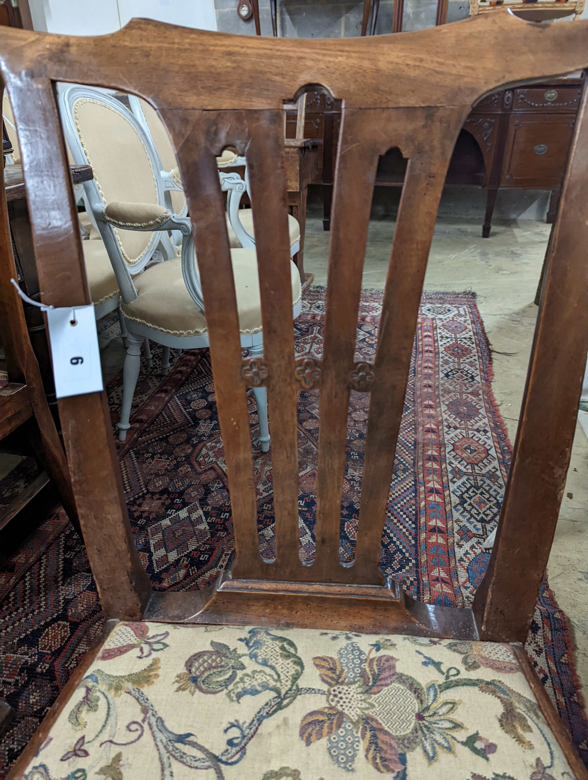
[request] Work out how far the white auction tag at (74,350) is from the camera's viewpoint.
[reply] 656 millimetres.
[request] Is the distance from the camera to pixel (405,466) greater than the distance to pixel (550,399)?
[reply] Yep.
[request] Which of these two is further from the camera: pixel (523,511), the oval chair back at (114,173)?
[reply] The oval chair back at (114,173).
